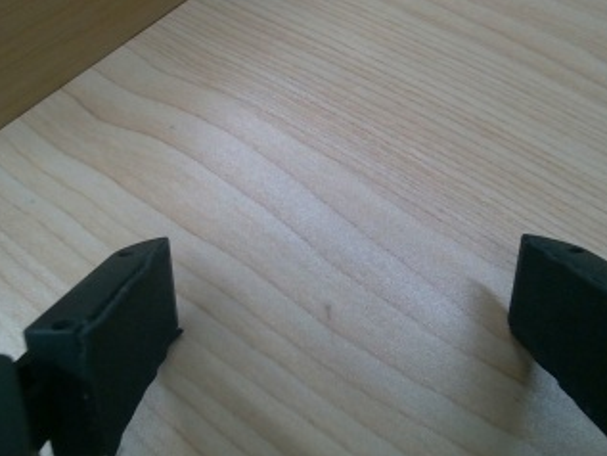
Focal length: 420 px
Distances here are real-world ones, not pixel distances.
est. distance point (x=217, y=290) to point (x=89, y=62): 9.7 cm
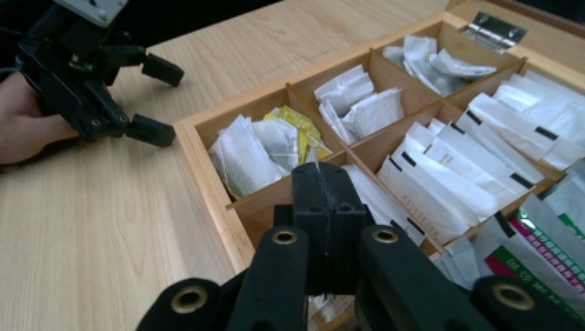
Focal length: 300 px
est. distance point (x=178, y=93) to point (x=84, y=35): 11.9 cm
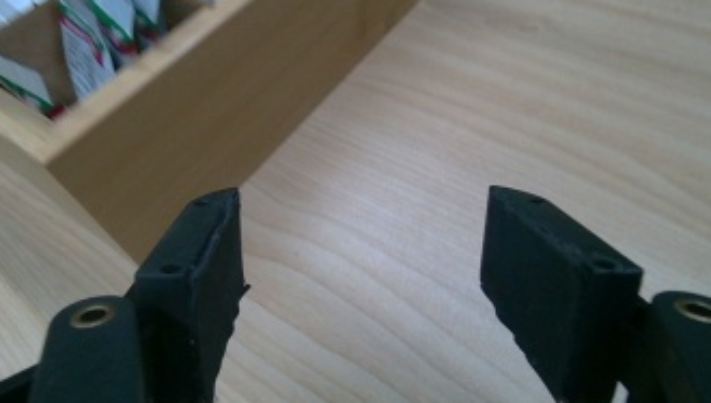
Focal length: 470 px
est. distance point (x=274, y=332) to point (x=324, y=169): 7.7 cm
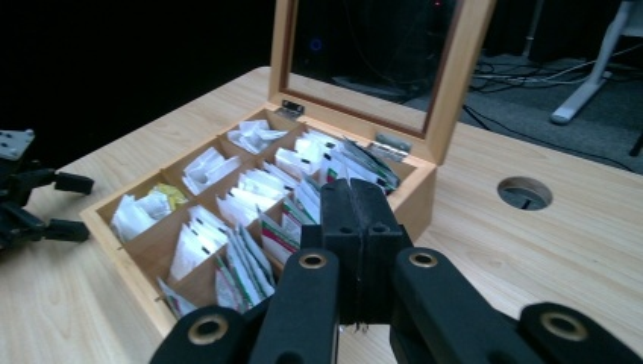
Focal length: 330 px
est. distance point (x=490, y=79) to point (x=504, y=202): 170.2 cm
